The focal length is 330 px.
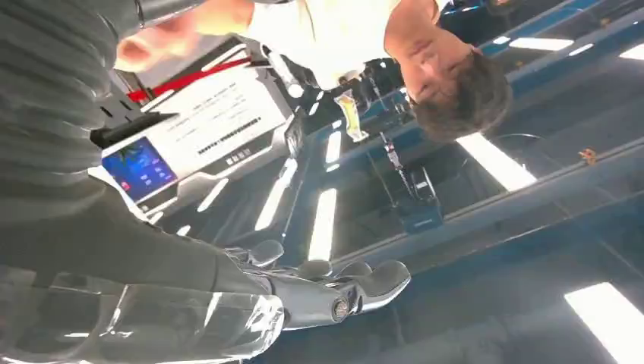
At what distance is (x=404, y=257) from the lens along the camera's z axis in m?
2.55
